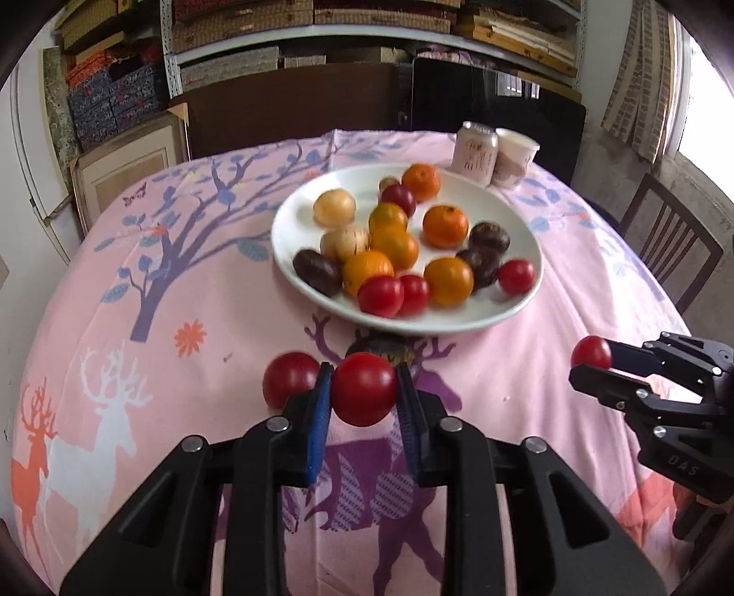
Q1. What is the distance between the camera and pixel <525, 284>? I need it in centimetres. Answer in JSON.
A1. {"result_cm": 19.2}

Q2. If you stretched a string from pixel <164, 178> straight to pixel <207, 449>, how long would it be? I need it in centimetres. Answer in JSON.
A2. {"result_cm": 54.1}

Q3. What depth does the camera see pixel <164, 178> at? I need it in centimetres. Answer in JSON.
A3. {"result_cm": 39.4}

Q4. Is pixel <158, 213> farther from the camera than pixel <526, 286>, or is it the other way around? Answer in JSON.
A4. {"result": "pixel <158, 213>"}

Q5. Which object, pixel <430, 114> or pixel <207, 449>, has more distance to the camera? Answer in JSON.
A5. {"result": "pixel <430, 114>"}

Q6. the camera and pixel <217, 225> less than 10 centimetres apart? Answer in JSON.
A6. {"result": false}

